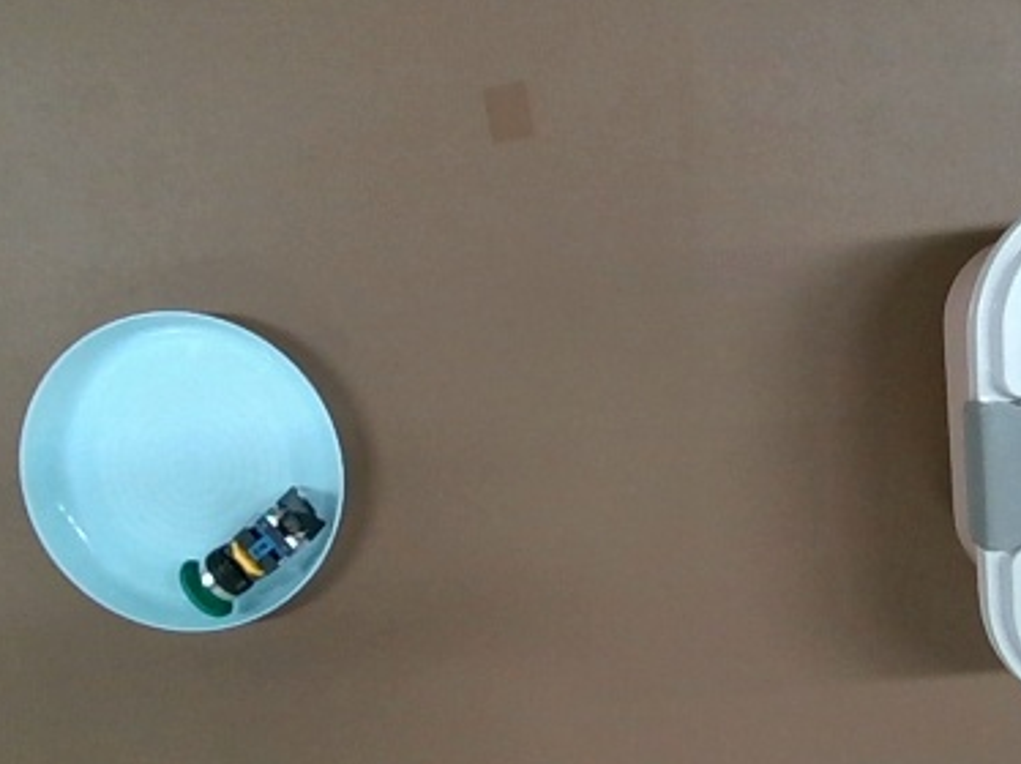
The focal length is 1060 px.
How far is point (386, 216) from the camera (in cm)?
58.5
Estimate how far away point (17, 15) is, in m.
0.572
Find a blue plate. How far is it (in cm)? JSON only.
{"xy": [173, 424], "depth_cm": 60.4}
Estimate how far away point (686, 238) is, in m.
0.584
